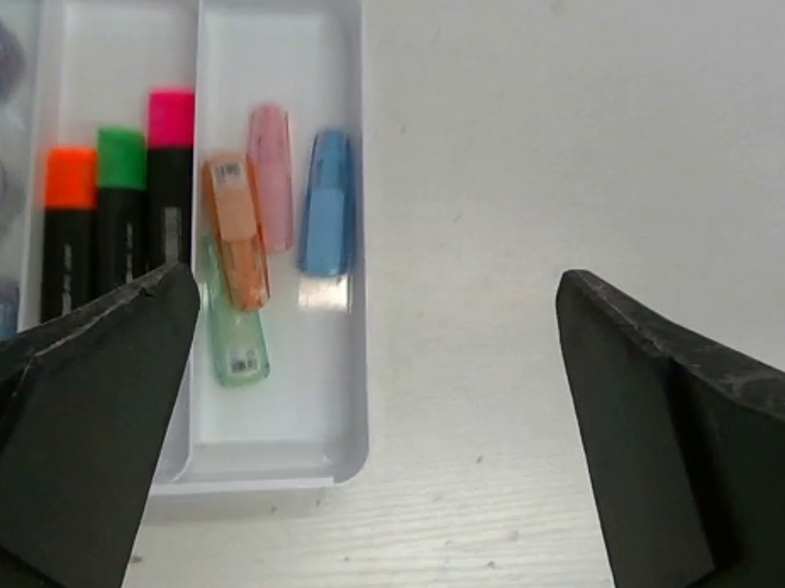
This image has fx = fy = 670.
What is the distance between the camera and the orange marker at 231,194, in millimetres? 354mm or so.
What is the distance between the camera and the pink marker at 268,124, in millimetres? 381mm or so.
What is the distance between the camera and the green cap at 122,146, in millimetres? 349mm or so.
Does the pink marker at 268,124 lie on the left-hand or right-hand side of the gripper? Going by the photo, left.
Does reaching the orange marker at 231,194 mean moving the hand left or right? Left for the orange marker at 231,194.
